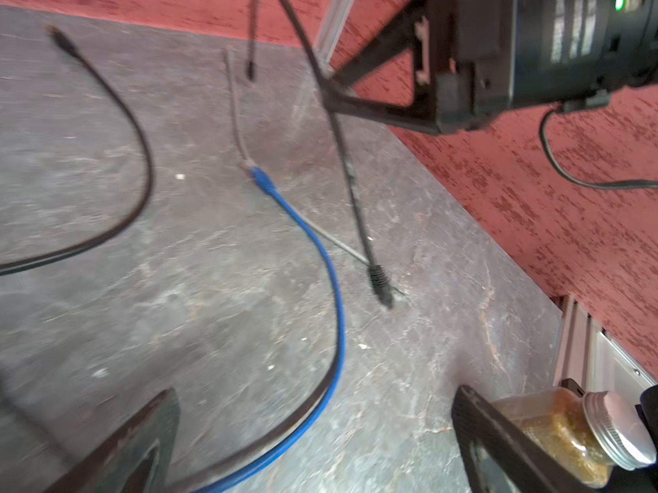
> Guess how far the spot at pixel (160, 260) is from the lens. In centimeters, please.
22.8
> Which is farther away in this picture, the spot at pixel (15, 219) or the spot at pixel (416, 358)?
spot at pixel (416, 358)
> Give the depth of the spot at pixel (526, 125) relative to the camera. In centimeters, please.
50.3
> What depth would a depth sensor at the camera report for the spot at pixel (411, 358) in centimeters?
29.5
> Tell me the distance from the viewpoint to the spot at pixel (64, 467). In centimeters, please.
14.5
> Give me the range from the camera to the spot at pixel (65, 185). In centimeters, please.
22.5
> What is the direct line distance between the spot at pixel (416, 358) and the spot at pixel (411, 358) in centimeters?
0.7
